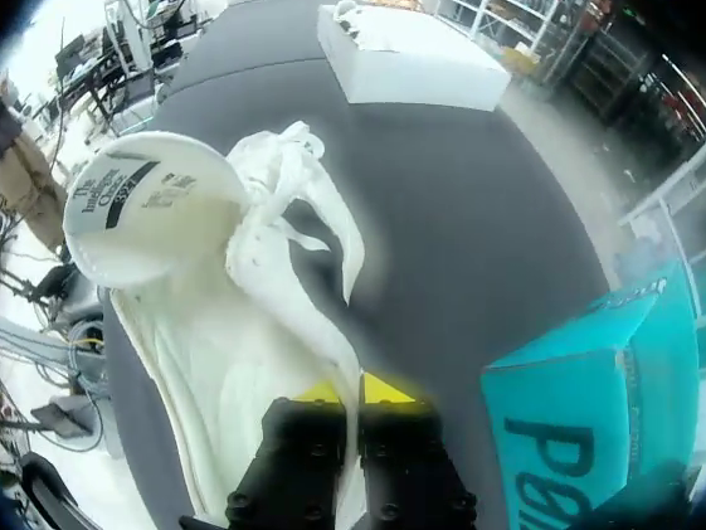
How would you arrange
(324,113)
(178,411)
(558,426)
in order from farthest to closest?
(324,113) > (178,411) > (558,426)

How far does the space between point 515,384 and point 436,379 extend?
75mm

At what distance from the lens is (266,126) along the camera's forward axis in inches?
13.03

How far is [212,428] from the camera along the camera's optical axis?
0.498 ft

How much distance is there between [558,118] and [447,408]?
3.507m

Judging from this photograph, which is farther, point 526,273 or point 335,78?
point 335,78

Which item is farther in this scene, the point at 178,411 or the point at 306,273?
the point at 306,273

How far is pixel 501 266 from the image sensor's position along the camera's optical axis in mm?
272

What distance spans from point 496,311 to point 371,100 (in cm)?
35.1

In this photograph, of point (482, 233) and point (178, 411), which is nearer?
point (178, 411)

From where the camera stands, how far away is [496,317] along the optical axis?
0.811 ft

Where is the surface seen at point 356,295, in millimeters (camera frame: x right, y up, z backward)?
(3, -28, -246)

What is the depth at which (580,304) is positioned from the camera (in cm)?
26.4

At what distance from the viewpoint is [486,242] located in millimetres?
283

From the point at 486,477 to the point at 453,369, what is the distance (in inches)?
5.15

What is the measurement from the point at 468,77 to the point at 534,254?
1.006 feet

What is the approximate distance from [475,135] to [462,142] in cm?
4.3

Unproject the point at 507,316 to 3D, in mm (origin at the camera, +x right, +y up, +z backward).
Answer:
(168, -54, -249)

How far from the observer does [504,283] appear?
10.39 inches

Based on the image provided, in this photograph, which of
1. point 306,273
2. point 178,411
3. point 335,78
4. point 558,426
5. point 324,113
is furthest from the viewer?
point 335,78

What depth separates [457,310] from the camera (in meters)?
0.248

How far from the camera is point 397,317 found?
24.0 cm

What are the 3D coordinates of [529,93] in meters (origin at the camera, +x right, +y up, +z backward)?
(2.044, 2.041, -2.113)
